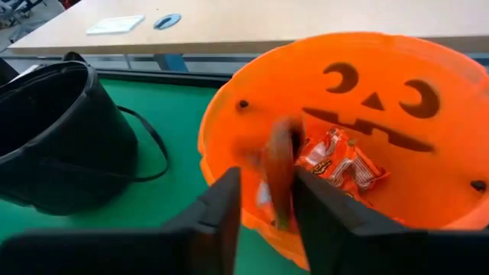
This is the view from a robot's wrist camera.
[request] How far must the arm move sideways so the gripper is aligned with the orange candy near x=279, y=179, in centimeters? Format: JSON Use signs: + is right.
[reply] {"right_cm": 0.4}
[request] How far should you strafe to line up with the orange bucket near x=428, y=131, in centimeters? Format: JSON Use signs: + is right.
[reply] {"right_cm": 13.3}
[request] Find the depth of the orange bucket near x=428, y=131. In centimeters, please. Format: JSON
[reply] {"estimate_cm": 19.1}
